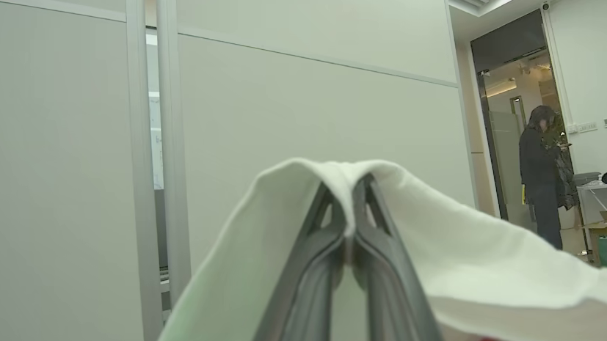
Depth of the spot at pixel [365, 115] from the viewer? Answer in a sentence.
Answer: It's about 0.983 m away.
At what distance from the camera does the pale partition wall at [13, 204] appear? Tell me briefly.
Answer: 0.535 m.
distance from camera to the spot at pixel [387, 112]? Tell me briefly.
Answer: 1.034 m from the camera.
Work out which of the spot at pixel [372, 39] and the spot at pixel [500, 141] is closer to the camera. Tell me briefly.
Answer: Should be the spot at pixel [372, 39].
